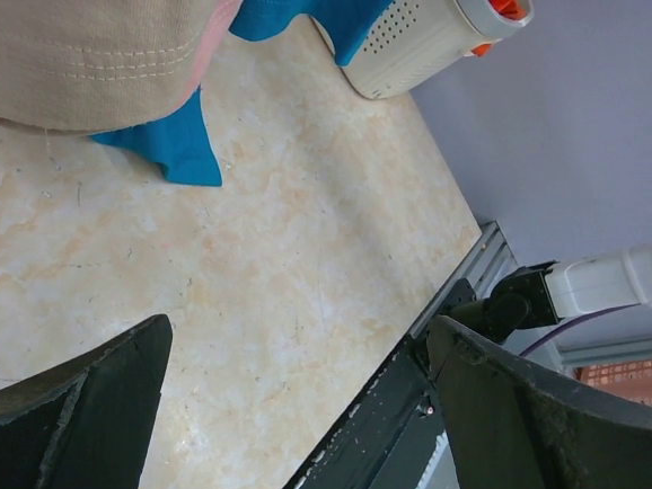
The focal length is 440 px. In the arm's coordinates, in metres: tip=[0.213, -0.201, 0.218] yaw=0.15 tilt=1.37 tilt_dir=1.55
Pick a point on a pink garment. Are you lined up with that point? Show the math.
Pink garment: pixel (225, 16)
Going straight down, the gripper lands at: (114, 401)
Error right in the image ≈ -0.039 m, ignoring height (the point only appears right of the landing spot because of the viewpoint)
Error up in the image ≈ 0.132 m
Image right, in the arm's axes = (cos(yaw), sin(yaw)) = (cos(0.15), sin(0.15)) = (0.989, 0.149)
Image up, in the arm's axes = (-sin(yaw), cos(yaw)) = (-0.149, 0.989)
Move = error right * image right + error up * image up = -0.039 * (0.989, 0.149) + 0.132 * (-0.149, 0.989) = (-0.058, 0.125) m
Target = tip + move = (0.213, -0.201) + (-0.058, 0.125) = (0.155, -0.076) m
Length of the move = sqrt((-0.058)^2 + 0.125^2) = 0.138 m
Lined up (within 0.02 m)? 0.138 >= 0.02, so no
